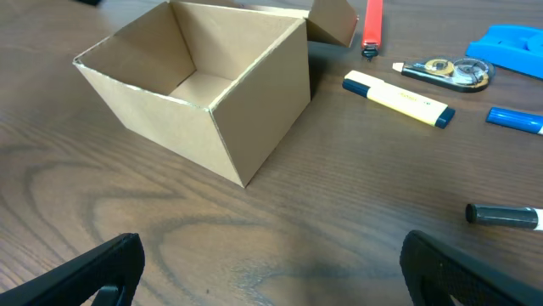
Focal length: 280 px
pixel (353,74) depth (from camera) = 31.5 centimeters.
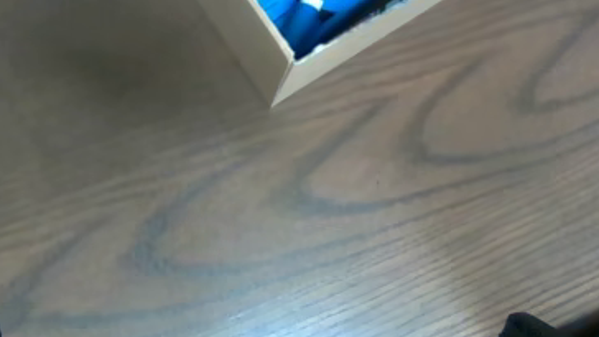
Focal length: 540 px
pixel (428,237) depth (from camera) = 39.1 centimeters.
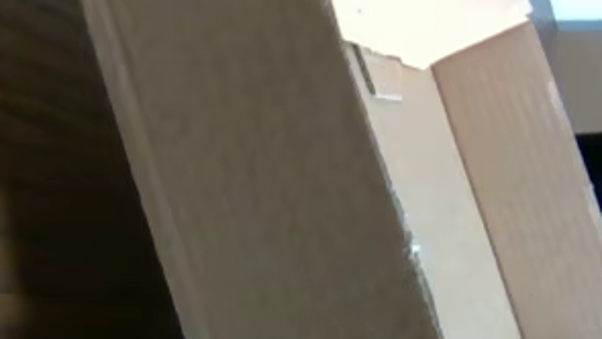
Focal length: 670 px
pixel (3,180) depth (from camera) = 13.9 centimeters.
